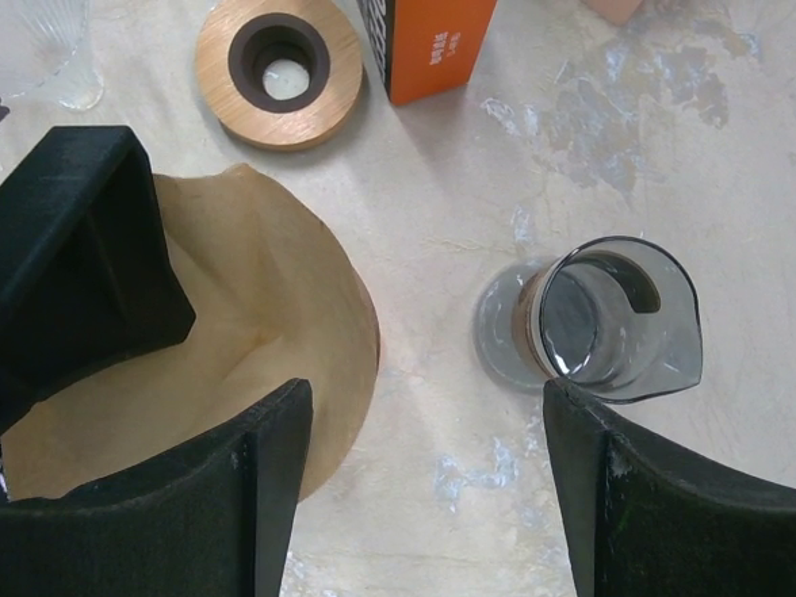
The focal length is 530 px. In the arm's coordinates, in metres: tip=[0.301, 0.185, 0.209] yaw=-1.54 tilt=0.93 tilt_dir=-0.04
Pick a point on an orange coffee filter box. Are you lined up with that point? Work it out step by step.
Orange coffee filter box: at (427, 41)
Spot straight below the gripper: (403, 365)
Offset right in the picture ≈ 0.010 m
Offset up in the picture ≈ 0.173 m
Picture right, in the arm's axes = (cos(yaw), sin(yaw)) = (cos(-1.54), sin(-1.54)) = (0.031, -1.000)
Picture up, in the arm's axes = (-sin(yaw), cos(yaw)) = (1.000, 0.031)
Move = offset right × picture right + offset up × picture up = 0.010 × (0.031, -1.000) + 0.173 × (1.000, 0.031) = (0.173, -0.005) m
Goal = tip + move = (0.301, 0.185) + (0.173, -0.005) = (0.474, 0.180) m
Length of the move = √(0.173² + (-0.005)²) = 0.173 m
Lined up (within 0.02 m)? 0.173 ≥ 0.02, so no
